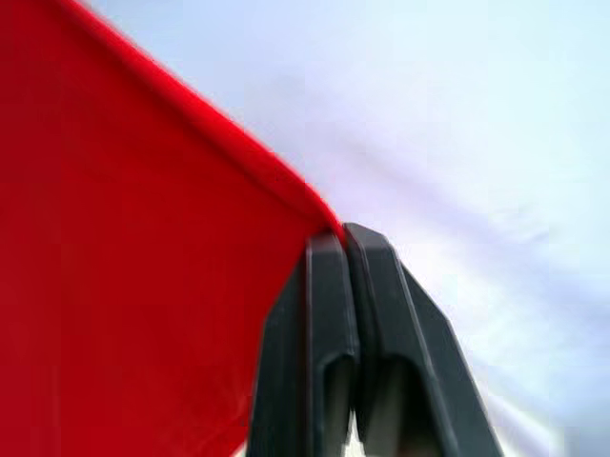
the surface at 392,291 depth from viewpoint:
6.5 cm.
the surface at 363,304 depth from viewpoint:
6.5 cm.
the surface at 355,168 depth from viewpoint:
57.1 cm.
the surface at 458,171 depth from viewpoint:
51.6 cm.
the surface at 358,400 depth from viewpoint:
6.4 cm.
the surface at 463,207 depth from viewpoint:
51.7 cm.
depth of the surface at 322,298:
6.5 cm.
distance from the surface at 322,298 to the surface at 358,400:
1.8 cm.
